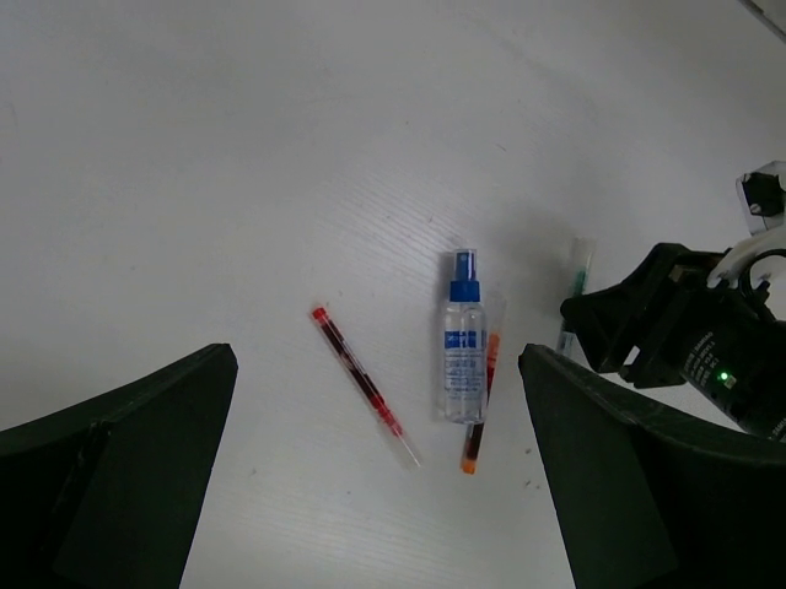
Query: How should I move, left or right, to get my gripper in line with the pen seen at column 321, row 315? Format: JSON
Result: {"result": "left"}
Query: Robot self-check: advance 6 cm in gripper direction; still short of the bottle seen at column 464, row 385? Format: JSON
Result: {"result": true}
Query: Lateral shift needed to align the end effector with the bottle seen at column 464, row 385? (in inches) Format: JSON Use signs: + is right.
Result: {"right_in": 2.2}
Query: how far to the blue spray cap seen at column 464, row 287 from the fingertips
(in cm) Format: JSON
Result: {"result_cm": 21.8}
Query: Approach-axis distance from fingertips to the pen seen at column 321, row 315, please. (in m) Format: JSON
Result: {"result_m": 0.126}
